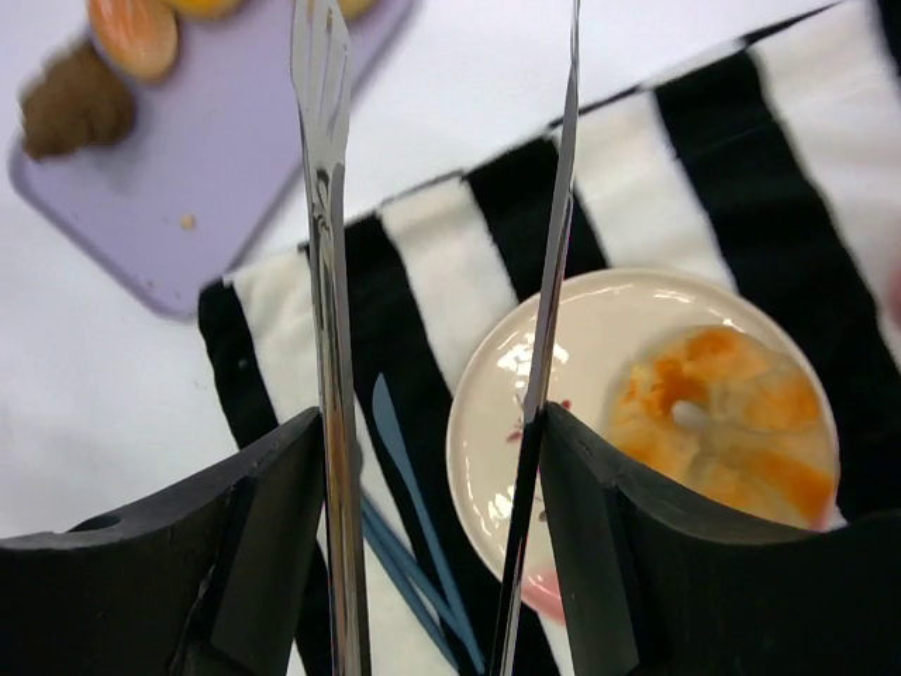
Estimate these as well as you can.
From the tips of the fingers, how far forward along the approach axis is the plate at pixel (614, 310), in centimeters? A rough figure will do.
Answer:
The plate at pixel (614, 310) is 14 centimeters ahead.
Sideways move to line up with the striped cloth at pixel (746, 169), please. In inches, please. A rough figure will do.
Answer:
Around 7 inches right.
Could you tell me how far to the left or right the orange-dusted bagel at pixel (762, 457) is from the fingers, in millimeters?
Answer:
Probably 150 millimeters right.
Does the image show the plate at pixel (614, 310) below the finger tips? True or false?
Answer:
False.
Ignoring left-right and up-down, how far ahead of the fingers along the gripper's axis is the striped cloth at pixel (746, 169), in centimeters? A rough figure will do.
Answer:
That'd be 19 centimeters.
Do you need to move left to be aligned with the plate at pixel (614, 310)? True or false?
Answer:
False
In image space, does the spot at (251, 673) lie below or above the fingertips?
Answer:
The spot at (251, 673) appears below the fingertips in the frame.
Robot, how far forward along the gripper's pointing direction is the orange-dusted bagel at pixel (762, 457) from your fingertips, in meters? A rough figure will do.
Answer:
0.04 meters along the approach axis.
